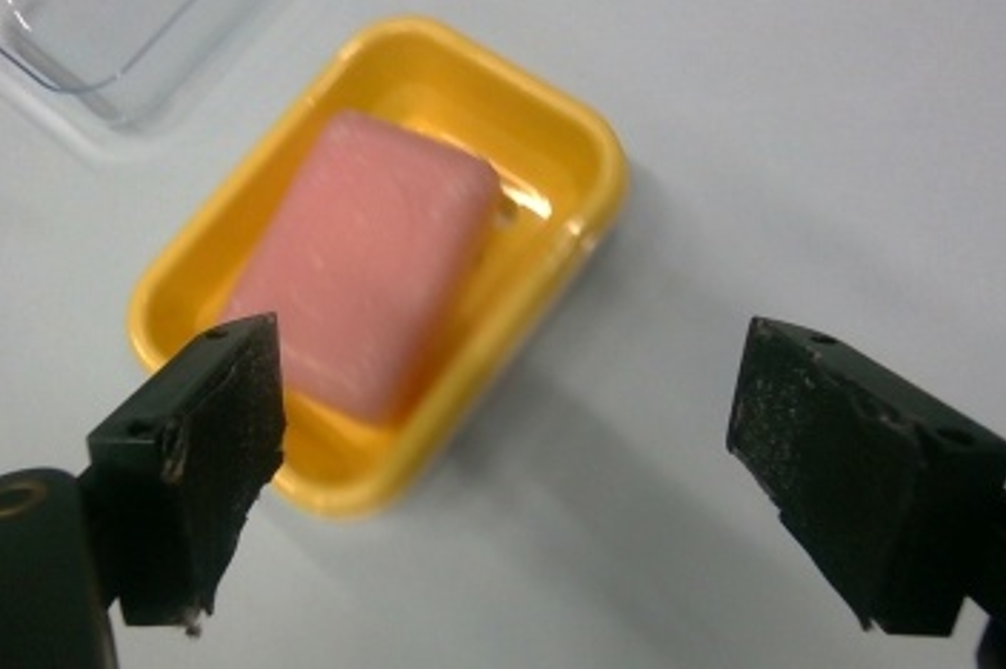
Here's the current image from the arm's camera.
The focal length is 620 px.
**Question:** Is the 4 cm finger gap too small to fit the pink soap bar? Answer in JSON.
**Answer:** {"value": true}

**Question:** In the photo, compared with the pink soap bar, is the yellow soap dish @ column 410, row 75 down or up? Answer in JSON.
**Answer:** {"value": "up"}

